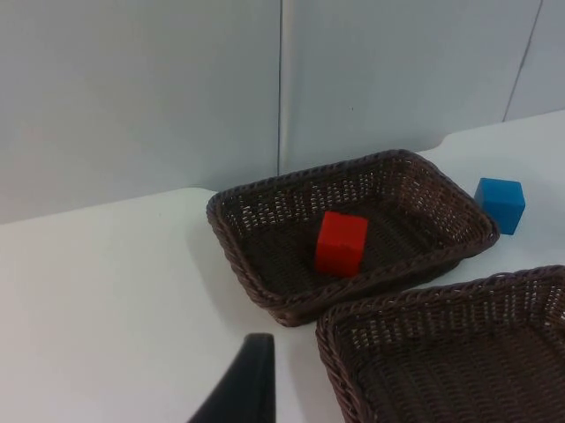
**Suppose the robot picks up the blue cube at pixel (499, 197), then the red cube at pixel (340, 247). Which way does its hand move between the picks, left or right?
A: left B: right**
A: left

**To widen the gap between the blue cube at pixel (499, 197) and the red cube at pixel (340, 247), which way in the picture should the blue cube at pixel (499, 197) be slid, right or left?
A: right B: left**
A: right

